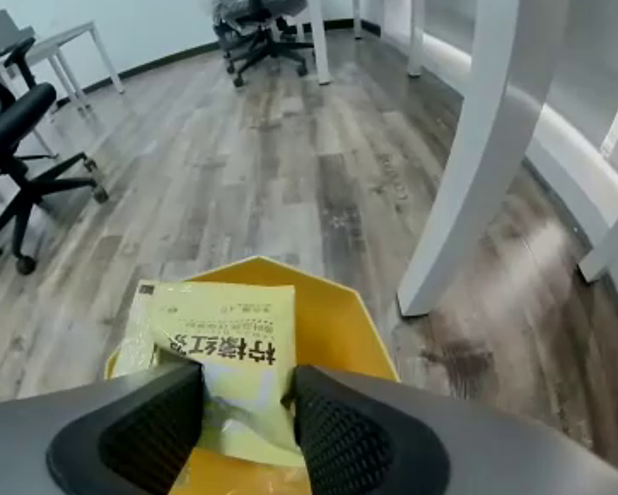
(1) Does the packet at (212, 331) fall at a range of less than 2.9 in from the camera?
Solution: No.
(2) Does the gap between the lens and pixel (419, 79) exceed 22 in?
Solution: Yes.
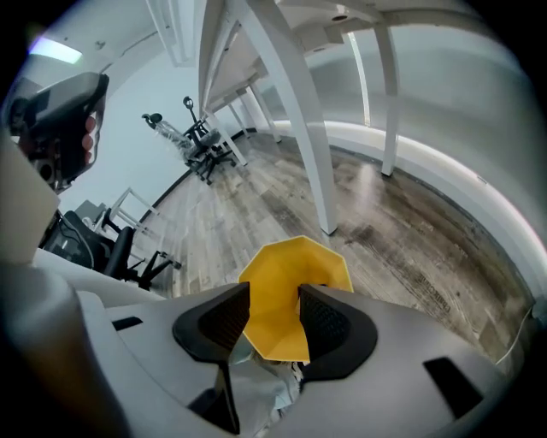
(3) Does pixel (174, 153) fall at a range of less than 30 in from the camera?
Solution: No.
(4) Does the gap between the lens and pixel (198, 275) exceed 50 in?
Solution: No.
